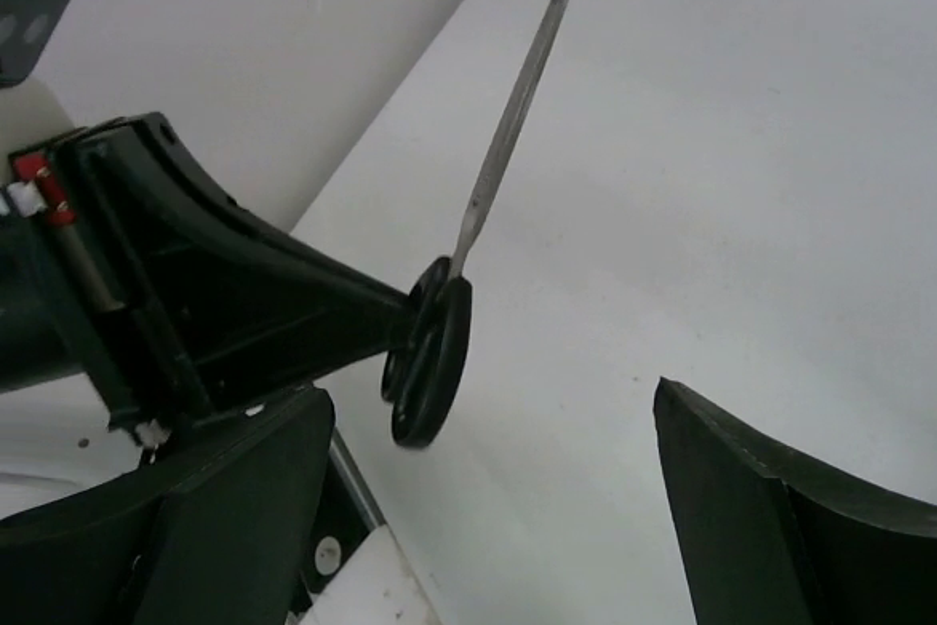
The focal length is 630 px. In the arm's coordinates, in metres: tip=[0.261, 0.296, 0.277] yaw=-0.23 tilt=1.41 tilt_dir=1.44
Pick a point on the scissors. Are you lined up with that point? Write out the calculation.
Scissors: pixel (421, 379)
Where the gripper would land if lowered straight down: (772, 541)
Gap right in the picture: about -0.054 m
Gap up in the picture: about 0.029 m
Picture right, in the arm's axes = (cos(yaw), sin(yaw)) = (cos(-0.23), sin(-0.23)) = (0.974, -0.228)
Picture up, in the arm's axes = (-sin(yaw), cos(yaw)) = (0.228, 0.974)
Move = gap right * picture right + gap up * picture up = -0.054 * (0.974, -0.228) + 0.029 * (0.228, 0.974) = (-0.046, 0.041) m
Target = tip + move = (0.261, 0.296) + (-0.046, 0.041) = (0.215, 0.337) m
Distance to move = sqrt((-0.046)^2 + 0.041^2) = 0.062 m
Lined up (within 0.02 m)? 0.062 >= 0.02, so no
